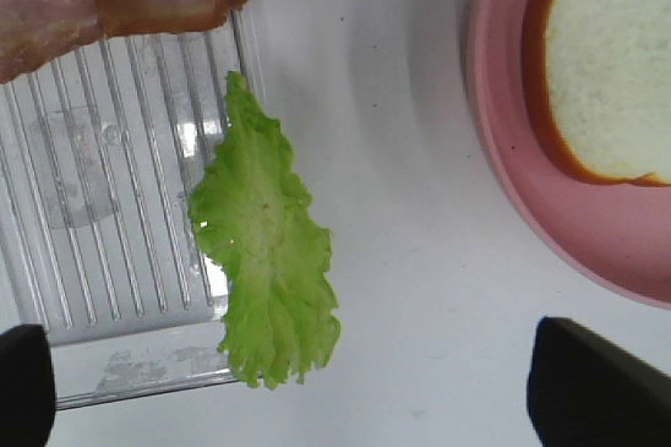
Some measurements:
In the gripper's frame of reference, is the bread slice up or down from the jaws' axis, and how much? 5.8 centimeters up in the wrist view.
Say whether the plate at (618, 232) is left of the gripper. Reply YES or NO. NO
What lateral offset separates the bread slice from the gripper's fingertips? Something like 12.4 centimeters right.
